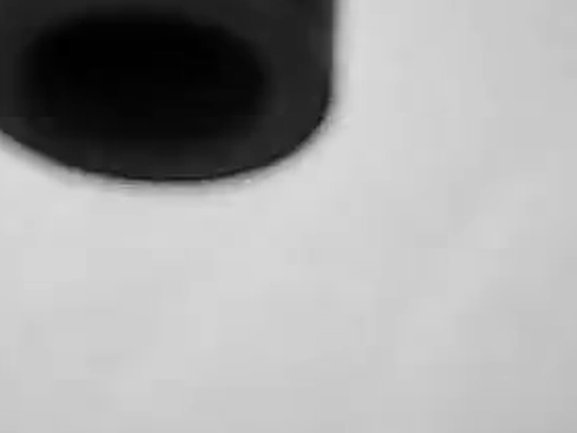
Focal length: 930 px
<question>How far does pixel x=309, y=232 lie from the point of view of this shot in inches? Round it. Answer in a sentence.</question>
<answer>Its depth is about 9 inches.</answer>
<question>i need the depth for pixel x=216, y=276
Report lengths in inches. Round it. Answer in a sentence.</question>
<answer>It's about 9 inches away.</answer>
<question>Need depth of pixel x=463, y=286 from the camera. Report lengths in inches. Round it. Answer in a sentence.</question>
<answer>I'd say 9 inches.</answer>
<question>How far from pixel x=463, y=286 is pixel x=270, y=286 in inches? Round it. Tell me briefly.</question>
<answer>Best guess: 2 inches.</answer>
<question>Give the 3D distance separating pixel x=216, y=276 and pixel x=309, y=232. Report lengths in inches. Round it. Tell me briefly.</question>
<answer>Around 1 inch, point to point.</answer>
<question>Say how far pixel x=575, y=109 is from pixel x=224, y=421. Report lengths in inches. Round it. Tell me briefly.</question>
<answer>About 5 inches apart.</answer>
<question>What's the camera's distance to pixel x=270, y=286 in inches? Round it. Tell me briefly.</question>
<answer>Estimated at 9 inches.</answer>
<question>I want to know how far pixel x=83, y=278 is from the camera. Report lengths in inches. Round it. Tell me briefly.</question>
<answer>Around 9 inches.</answer>
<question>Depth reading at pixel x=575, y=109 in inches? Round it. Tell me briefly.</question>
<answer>About 8 inches.</answer>
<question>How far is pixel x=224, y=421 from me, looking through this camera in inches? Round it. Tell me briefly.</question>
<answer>About 10 inches.</answer>
